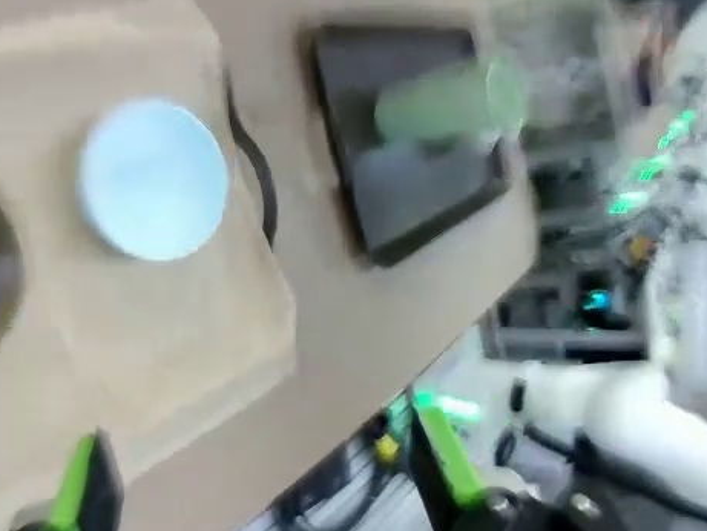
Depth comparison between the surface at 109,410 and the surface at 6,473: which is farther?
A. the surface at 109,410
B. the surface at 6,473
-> A.
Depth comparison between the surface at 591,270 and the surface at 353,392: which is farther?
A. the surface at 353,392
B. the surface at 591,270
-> B.
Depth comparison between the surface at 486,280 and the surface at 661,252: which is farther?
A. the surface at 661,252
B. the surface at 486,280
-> A.
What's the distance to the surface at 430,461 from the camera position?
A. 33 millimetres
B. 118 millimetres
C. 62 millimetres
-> B.
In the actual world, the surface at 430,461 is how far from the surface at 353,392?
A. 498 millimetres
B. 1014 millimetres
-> A.
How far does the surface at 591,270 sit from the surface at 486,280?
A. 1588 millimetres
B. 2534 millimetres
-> A.
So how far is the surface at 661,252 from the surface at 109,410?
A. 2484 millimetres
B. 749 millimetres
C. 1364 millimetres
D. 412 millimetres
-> A.
